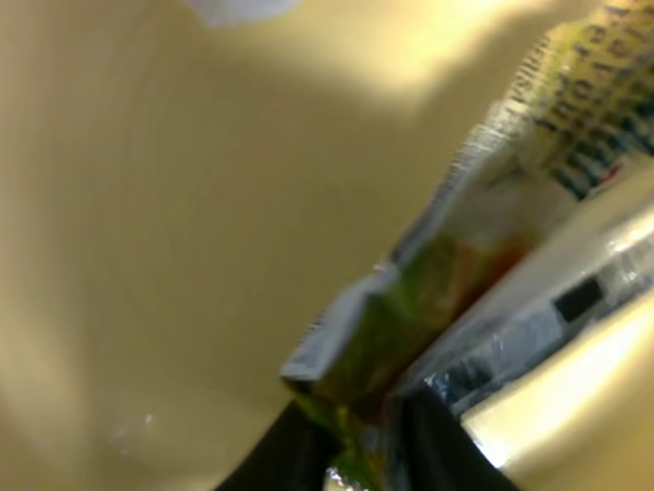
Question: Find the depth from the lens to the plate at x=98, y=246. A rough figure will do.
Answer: 4 inches

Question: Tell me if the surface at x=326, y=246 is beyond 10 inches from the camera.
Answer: Nope

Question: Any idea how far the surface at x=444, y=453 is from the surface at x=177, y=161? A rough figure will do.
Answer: 3 inches

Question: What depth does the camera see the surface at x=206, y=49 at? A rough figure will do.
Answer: 4 inches

